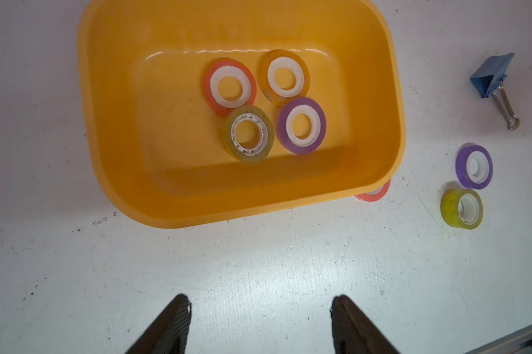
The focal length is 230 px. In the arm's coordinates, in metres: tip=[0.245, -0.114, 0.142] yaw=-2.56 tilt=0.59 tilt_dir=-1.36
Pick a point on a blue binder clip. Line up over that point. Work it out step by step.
Blue binder clip: pixel (488, 78)
Spot straight below the gripper: (227, 245)
Offset right in the image ≈ 0.336 m
Offset up in the image ≈ 0.189 m
Image right, in the arm's axes = (cos(yaw), sin(yaw)) = (cos(-2.56), sin(-2.56)) = (-0.836, -0.549)
Image up, in the arm's axes = (-sin(yaw), cos(yaw)) = (0.549, -0.836)
Move = offset right · image right + offset up · image up = 0.336 · (-0.836, -0.549) + 0.189 · (0.549, -0.836) = (-0.177, -0.342) m
New position = tip + move = (0.245, -0.114) + (-0.177, -0.342) = (0.068, -0.456) m
Length of the move = √((-0.177)² + (-0.342)²) = 0.385 m
Lined up to begin with (within 0.02 m)? 0.385 ≥ 0.02, so no
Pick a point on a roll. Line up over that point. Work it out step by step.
Roll: pixel (461, 205)
Spot straight below the gripper: (227, 245)
Offset right in the image ≈ 0.286 m
Offset up in the image ≈ 0.035 m
Image right, in the arm's axes = (cos(yaw), sin(yaw)) = (cos(-2.56), sin(-2.56)) = (-0.836, -0.549)
Image up, in the arm's axes = (-sin(yaw), cos(yaw)) = (0.549, -0.836)
Move = offset right · image right + offset up · image up = 0.286 · (-0.836, -0.549) + 0.035 · (0.549, -0.836) = (-0.220, -0.186) m
New position = tip + move = (0.245, -0.114) + (-0.220, -0.186) = (0.025, -0.300) m
Length of the move = √((-0.220)² + (-0.186)²) = 0.288 m
Lined up to begin with (within 0.02 m)? 0.288 ≥ 0.02, so no
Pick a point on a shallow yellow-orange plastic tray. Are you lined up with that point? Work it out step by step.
Shallow yellow-orange plastic tray: pixel (154, 30)
Spot straight below the gripper: (227, 245)
Offset right in the image ≈ -0.067 m
Offset up in the image ≈ 0.182 m
Image right, in the arm's axes = (cos(yaw), sin(yaw)) = (cos(-2.56), sin(-2.56)) = (-0.836, -0.549)
Image up, in the arm's axes = (-sin(yaw), cos(yaw)) = (0.549, -0.836)
Move = offset right · image right + offset up · image up = -0.067 · (-0.836, -0.549) + 0.182 · (0.549, -0.836) = (0.156, -0.115) m
New position = tip + move = (0.245, -0.114) + (0.156, -0.115) = (0.401, -0.229) m
Length of the move = √(0.156² + (-0.115)²) = 0.194 m
Lined up (within 0.02 m)? 0.194 ≥ 0.02, so no
